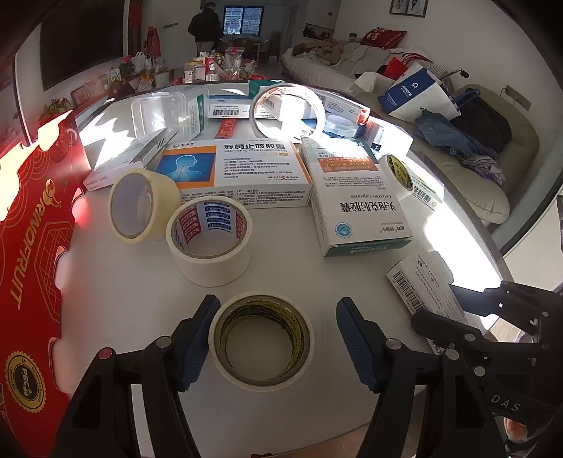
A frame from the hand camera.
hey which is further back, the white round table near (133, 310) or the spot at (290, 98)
The spot at (290, 98), by depth.
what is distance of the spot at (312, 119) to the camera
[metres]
Estimated at 0.232m.
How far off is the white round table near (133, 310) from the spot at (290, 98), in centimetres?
It comes to 26.2cm.
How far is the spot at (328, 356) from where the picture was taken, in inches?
Maybe 4.5in.
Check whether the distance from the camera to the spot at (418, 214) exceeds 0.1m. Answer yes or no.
yes
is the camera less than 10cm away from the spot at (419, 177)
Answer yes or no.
no
